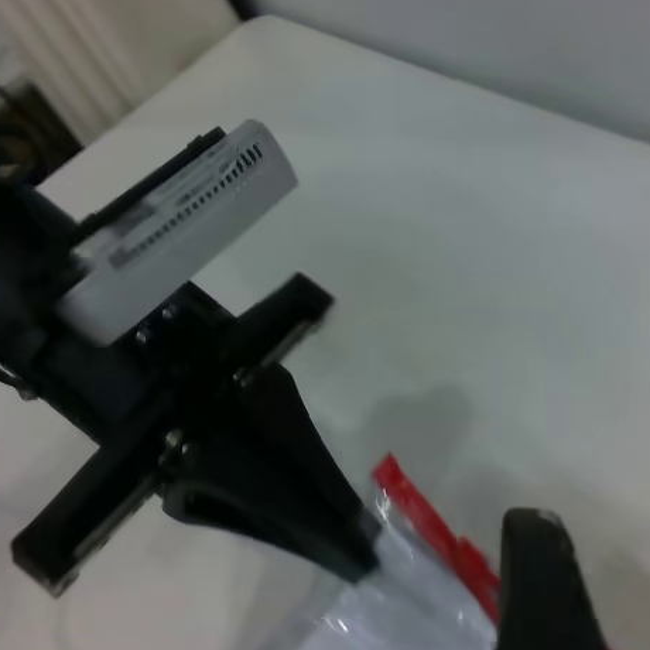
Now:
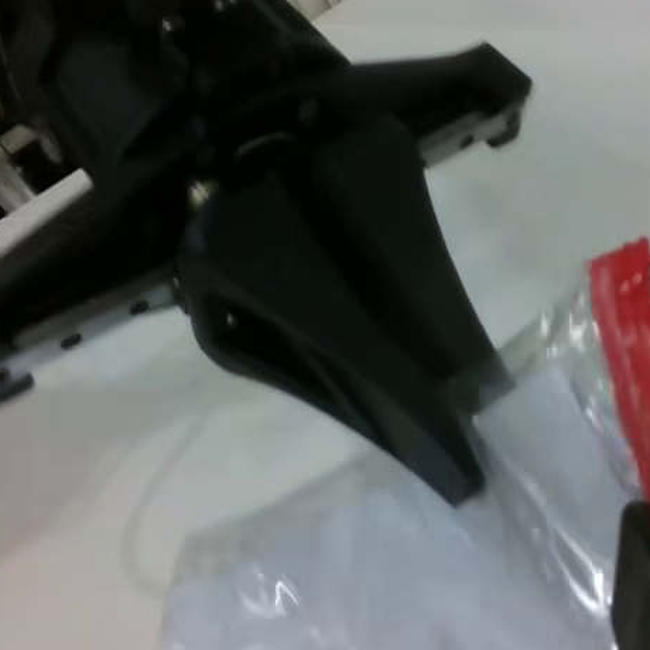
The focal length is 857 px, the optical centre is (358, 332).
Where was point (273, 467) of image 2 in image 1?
[188, 574]
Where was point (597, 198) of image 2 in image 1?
[411, 305]
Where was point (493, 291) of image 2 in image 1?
[344, 394]
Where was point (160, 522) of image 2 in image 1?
[96, 640]
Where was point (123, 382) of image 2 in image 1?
[30, 516]
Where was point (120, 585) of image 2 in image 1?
out of view
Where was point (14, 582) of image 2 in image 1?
out of view
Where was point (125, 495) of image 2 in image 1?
[57, 622]
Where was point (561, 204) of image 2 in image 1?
[385, 312]
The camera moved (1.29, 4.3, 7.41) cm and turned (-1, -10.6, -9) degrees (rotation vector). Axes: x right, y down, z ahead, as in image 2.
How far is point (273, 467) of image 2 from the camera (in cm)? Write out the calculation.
In image 1: (188, 574)
Lens distortion: small
With the camera's turn undone = (188, 574) rotated by (1, 10.6, 9) degrees = (315, 536)
Shift in y = 536 − 467 = 69 px
Pixels from centre = 536 − 332 = 204 px
Depth = (focal length × move down − pixels from centre × move ahead) ÷ shift = (857 × 4.3 − 204 × 7.41) ÷ 69 = (3685.1 − 1511.64) ÷ 69 = 2173.46 ÷ 69 = 31.5 cm
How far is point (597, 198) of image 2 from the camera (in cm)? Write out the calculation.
In image 1: (411, 305)
Lens distortion: small
With the camera's turn undone = (411, 305) rotated by (1, 10.6, 9) degrees = (578, 311)
Shift in y = 311 − 198 = 113 px
Pixels from centre = 311 − 332 = -21 px
Depth = (focal length × move down − pixels from centre × move ahead) ÷ shift = (857 × 4.3 − (-21) × 7.41) ÷ 113 = (3685.1 − (-155.61)) ÷ 113 = 3840.71 ÷ 113 = 34.0 cm
